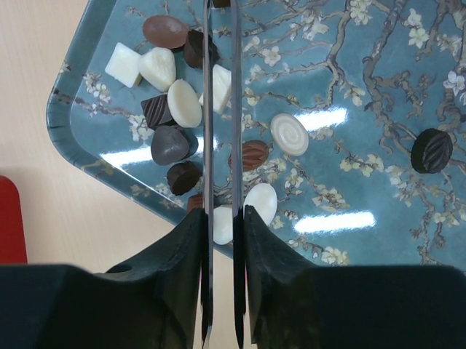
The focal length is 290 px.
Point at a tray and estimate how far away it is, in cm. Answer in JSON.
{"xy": [366, 70], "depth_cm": 22.9}
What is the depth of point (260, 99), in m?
0.241
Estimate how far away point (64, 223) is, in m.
0.285
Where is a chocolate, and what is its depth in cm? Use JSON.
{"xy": [432, 148], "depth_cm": 21.9}
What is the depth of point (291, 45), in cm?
23.2
